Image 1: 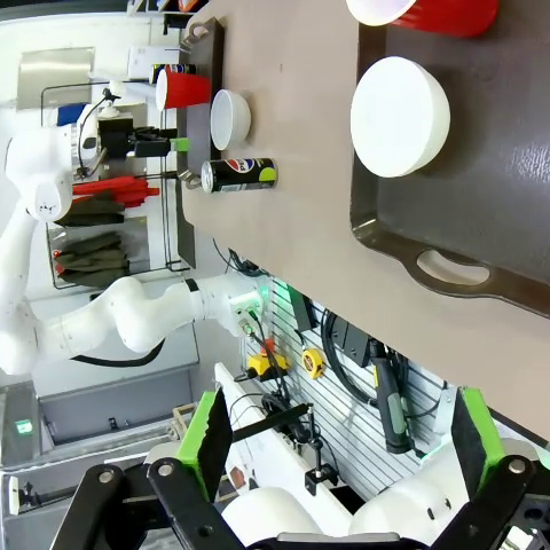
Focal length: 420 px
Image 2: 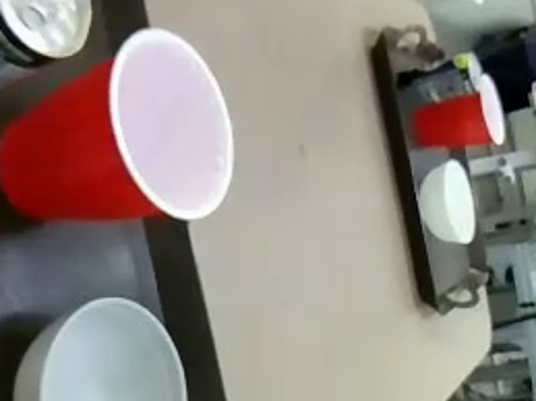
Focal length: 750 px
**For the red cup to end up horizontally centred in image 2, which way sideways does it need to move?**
right

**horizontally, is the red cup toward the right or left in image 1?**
right

